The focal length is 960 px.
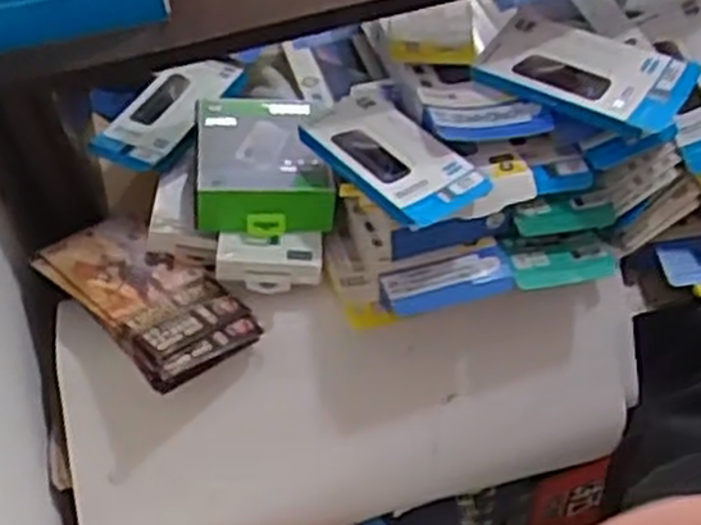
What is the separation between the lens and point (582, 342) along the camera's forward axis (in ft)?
3.296

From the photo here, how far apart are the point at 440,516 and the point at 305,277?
299 mm

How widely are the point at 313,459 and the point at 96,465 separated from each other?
0.210m

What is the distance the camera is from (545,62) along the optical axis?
0.977 metres

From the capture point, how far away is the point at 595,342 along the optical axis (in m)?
1.008

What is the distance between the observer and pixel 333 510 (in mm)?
966

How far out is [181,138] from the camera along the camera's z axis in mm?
1058

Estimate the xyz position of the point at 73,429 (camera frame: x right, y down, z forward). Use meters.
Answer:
(-0.269, 0.163, 0.928)

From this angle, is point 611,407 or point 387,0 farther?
point 611,407

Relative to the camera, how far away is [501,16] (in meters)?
1.098

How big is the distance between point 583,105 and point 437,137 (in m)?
0.149

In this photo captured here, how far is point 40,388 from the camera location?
95.6 cm

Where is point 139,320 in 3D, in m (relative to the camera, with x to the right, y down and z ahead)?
(-0.200, 0.055, 0.904)

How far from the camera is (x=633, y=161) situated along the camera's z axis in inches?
38.96

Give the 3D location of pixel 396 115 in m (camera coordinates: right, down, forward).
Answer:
(0.047, -0.151, 0.986)

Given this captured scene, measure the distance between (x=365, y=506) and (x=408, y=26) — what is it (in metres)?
0.503

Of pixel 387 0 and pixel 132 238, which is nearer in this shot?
pixel 387 0

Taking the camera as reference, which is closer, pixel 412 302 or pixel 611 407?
pixel 412 302

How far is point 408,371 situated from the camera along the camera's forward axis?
38.37 inches

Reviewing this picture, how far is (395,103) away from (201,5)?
0.742ft

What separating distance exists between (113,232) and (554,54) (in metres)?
0.495
